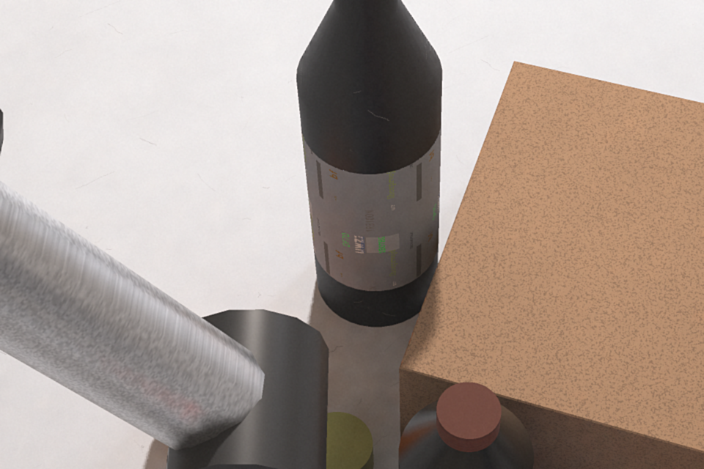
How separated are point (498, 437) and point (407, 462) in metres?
0.048

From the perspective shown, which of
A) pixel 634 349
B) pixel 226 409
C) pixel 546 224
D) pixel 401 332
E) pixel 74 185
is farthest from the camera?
pixel 74 185

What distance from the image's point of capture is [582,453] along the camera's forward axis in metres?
0.734

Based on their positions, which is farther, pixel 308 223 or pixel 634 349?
pixel 308 223

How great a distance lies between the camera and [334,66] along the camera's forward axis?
0.678m

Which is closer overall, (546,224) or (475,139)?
(546,224)

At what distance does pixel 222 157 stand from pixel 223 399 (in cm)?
40.4

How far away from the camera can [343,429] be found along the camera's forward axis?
773mm

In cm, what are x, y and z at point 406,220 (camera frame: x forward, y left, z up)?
(75.9, -3.0, 0.7)

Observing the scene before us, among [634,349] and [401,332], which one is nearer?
[634,349]

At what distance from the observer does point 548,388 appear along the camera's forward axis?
0.716 metres

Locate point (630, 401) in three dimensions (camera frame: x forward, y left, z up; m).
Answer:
(0.710, -0.144, -0.086)

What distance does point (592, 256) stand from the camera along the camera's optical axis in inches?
30.10

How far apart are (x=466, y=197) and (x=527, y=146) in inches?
2.08

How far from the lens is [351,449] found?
76.5 cm

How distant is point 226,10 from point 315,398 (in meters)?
0.498

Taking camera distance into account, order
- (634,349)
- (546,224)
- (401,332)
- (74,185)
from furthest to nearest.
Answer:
(74,185) > (401,332) > (546,224) > (634,349)

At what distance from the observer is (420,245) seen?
0.787 m

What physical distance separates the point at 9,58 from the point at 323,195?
34.3 cm

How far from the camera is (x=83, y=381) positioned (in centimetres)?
50.5

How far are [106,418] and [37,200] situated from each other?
0.175 m

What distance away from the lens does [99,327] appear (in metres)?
0.493

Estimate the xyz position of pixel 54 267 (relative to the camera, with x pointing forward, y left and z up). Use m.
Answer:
(0.477, 0.103, -0.012)
